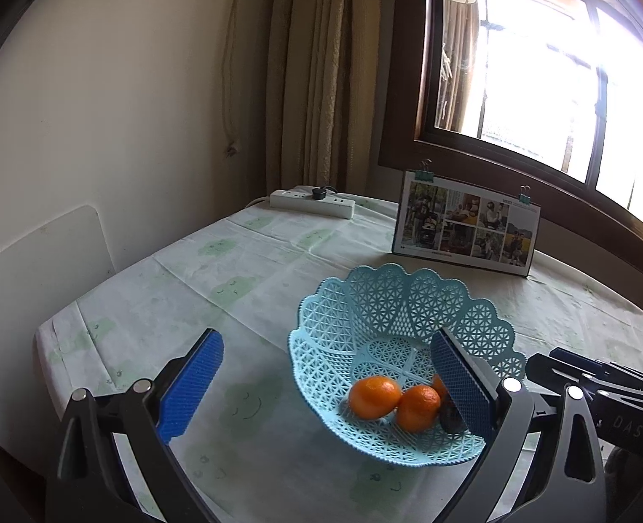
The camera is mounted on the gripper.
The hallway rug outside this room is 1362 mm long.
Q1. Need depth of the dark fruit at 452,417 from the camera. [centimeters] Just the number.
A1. 14.4

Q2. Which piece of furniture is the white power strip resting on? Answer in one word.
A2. Table

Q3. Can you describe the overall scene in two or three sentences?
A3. A table covered with a pale, green-patterned cloth stands in the corner of a room beside a bright window with a dark frame and a beige curtain. On it are a perforated basket holding some fruit, a white power strip and a propped-up card with a grid of photos. Black gripper parts with blue pads reach in from the bottom of the view.

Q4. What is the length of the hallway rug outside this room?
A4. The hallway rug is 1362 mm long.

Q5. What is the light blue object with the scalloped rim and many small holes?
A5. It is a plastic fruit basket.

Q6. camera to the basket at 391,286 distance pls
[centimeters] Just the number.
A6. 28.3

